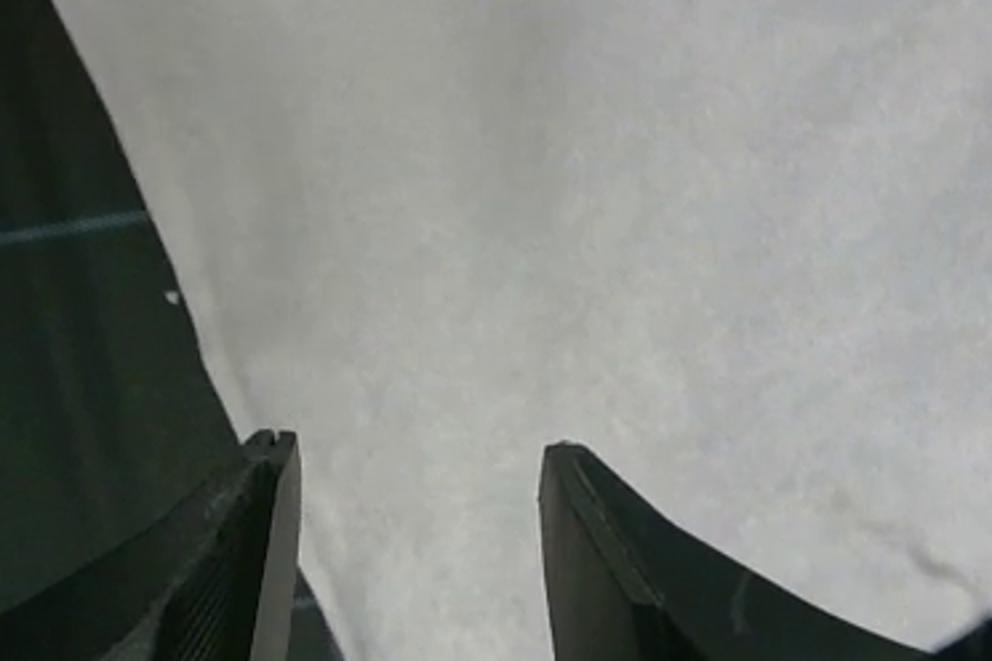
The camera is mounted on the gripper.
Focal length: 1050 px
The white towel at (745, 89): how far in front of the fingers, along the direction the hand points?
approx. 0.106 meters
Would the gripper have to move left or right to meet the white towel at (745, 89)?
right
